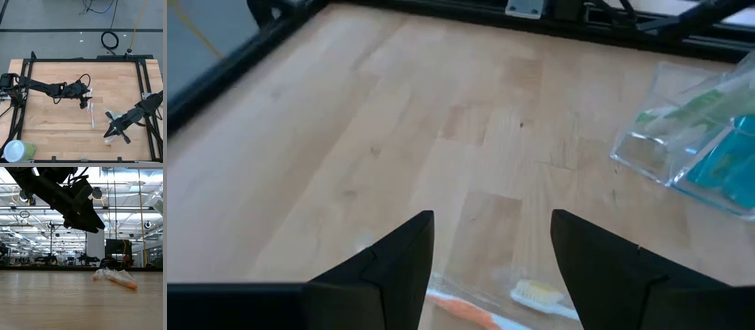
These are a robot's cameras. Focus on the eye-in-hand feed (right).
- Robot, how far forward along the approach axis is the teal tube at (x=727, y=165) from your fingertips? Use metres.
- 0.133 metres.
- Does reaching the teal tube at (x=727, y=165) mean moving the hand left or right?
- Right.
